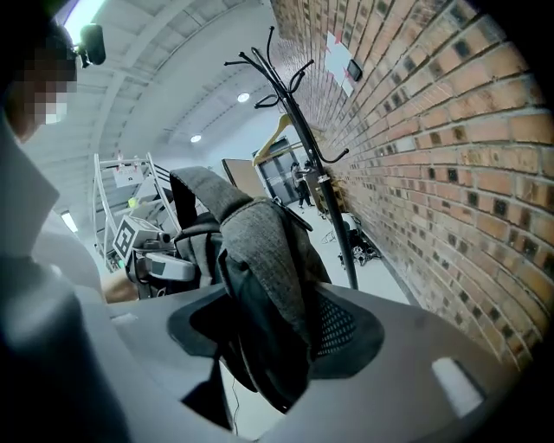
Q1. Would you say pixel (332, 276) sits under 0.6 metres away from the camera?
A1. No.

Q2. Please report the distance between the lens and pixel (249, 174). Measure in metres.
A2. 2.494 metres or so.

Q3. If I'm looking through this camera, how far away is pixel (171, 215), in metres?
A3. 1.121 metres.

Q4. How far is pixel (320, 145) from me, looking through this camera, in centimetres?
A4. That's 211.1 centimetres.

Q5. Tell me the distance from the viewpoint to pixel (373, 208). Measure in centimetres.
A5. Estimated at 99.7 centimetres.

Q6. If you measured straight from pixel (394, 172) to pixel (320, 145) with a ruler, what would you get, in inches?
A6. Straight line: 75.8 inches.

